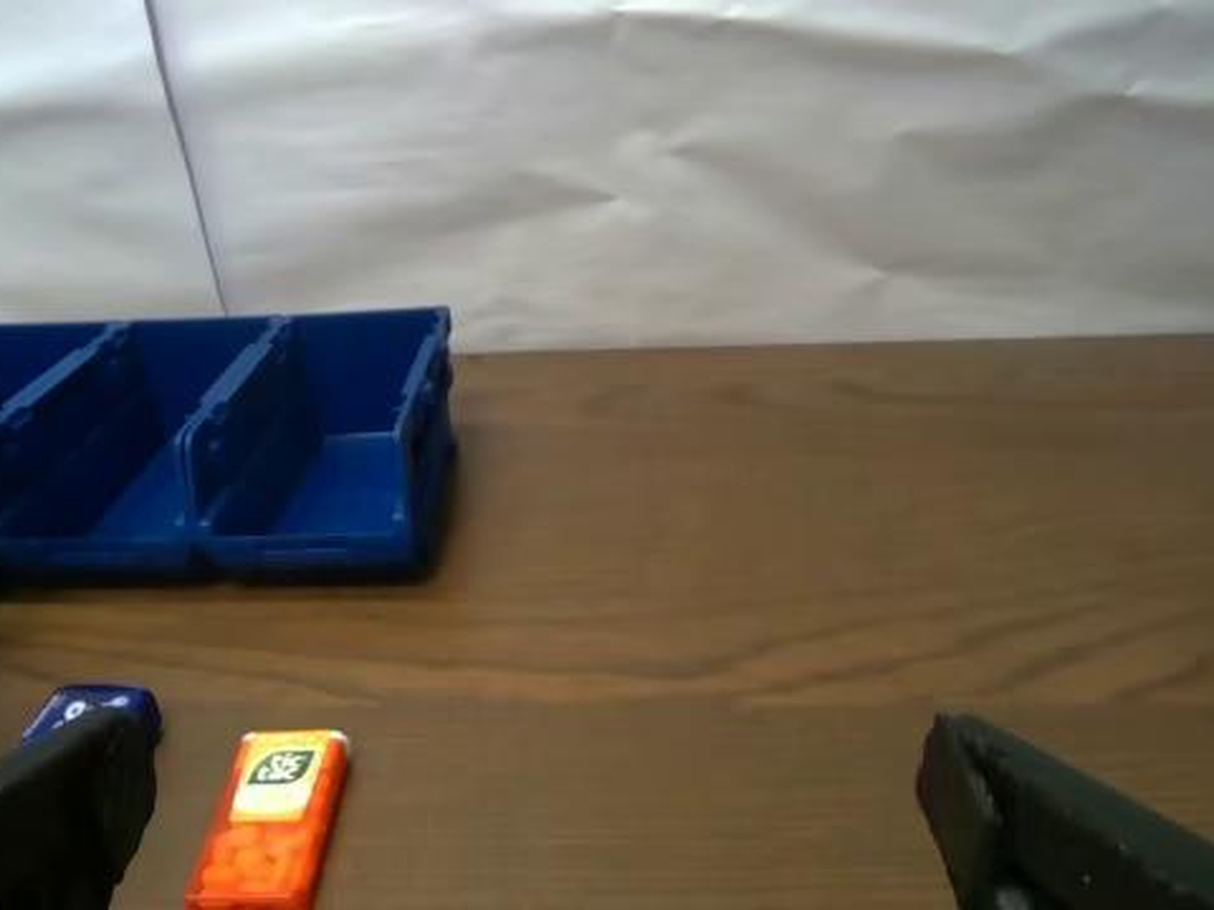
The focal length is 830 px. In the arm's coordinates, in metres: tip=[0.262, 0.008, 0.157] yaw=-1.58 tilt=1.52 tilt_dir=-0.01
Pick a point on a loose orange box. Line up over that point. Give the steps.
Loose orange box: pixel (266, 815)
Where the gripper would land: below the picture
Gap right in the picture: about -0.103 m
Gap up in the picture: about 0.102 m
Picture right, in the arm's axes = (cos(yaw), sin(yaw)) = (cos(-1.58), sin(-1.58)) = (-0.009, -1.000)
Picture up, in the arm's axes = (-sin(yaw), cos(yaw)) = (1.000, -0.009)
Move = gap right * picture right + gap up * picture up = -0.103 * (-0.009, -1.000) + 0.102 * (1.000, -0.009) = (0.103, 0.102) m
New position = tip + move = (0.262, 0.008) + (0.103, 0.102) = (0.365, 0.110) m
Distance to move = sqrt(0.103^2 + 0.102^2) = 0.145 m
Lined up before moving (within 0.02 m)? 0.145 >= 0.02, so no
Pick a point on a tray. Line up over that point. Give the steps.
Tray: pixel (324, 509)
Where the gripper would land: below the picture
Gap right in the picture: about -0.130 m
Gap up in the picture: about 0.286 m
Picture right, in the arm's axes = (cos(yaw), sin(yaw)) = (cos(-1.58), sin(-1.58)) = (-0.009, -1.000)
Picture up, in the arm's axes = (-sin(yaw), cos(yaw)) = (1.000, -0.009)
Move = gap right * picture right + gap up * picture up = -0.130 * (-0.009, -1.000) + 0.286 * (1.000, -0.009) = (0.287, 0.127) m
New position = tip + move = (0.262, 0.008) + (0.287, 0.127) = (0.549, 0.135) m
Distance to move = sqrt(0.287^2 + 0.127^2) = 0.314 m
Lined up before moving (within 0.02 m)? 0.314 >= 0.02, so no
